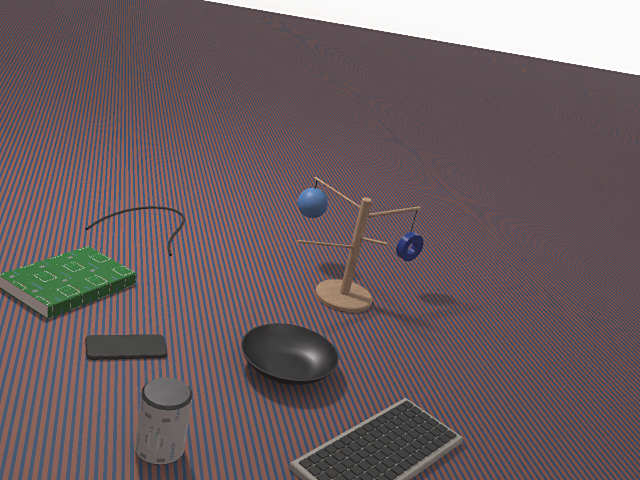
What is the distance between the camera and the spot at pixel column 346, row 289 (m)? No need to be exact. 1.6 m
Estimate the camera's range to the spot at pixel column 509, row 77. (Unit: m) No need to be exact. 5.0 m
Which sits closer to the camera, the book @ column 66, row 281 or the keyboard @ column 381, row 447, in this frame? the keyboard
Checking: how far is the phone @ column 125, row 347 from my camera right now (m)? No need to be exact. 1.3 m
Give the depth of the spot at pixel column 148, row 154 relative to the camera. (Unit: m) No need to be exact. 2.2 m
